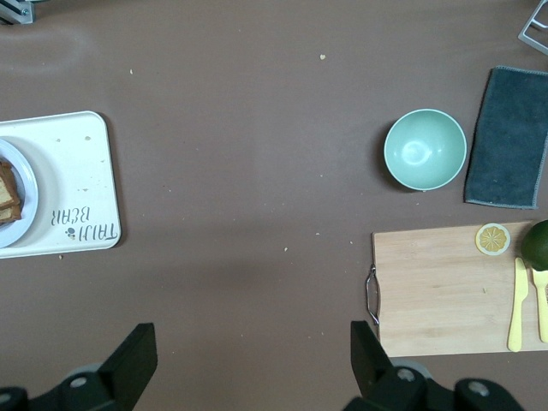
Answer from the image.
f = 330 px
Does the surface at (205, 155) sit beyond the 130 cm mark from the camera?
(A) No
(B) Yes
(A)
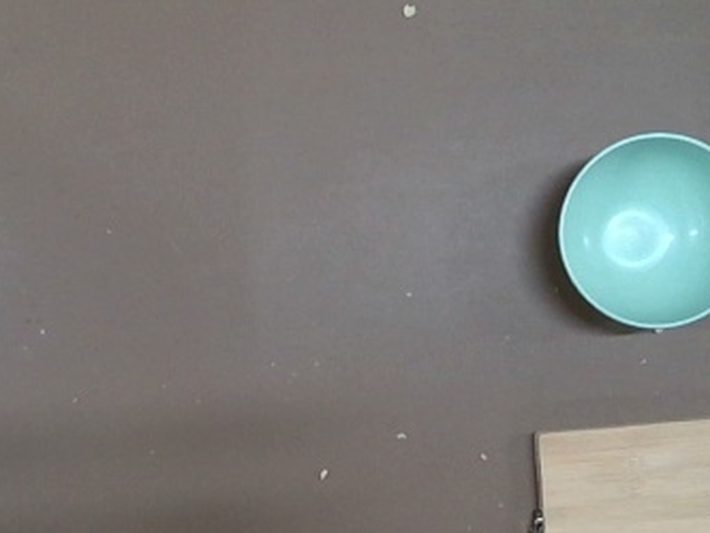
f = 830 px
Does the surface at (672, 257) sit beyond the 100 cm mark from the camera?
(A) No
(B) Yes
(A)
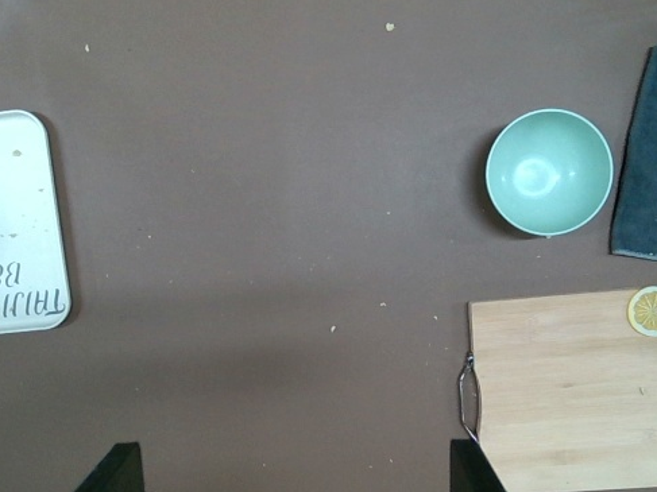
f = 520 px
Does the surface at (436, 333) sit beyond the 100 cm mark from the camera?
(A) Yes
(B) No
(B)
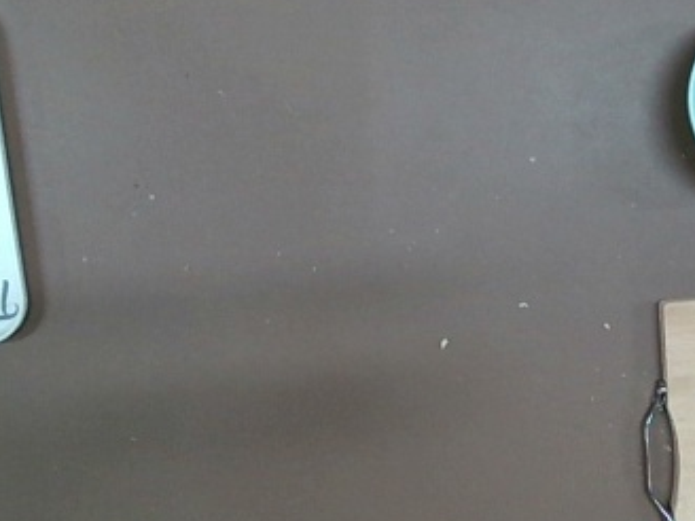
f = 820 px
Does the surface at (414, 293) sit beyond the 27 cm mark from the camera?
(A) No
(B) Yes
(B)
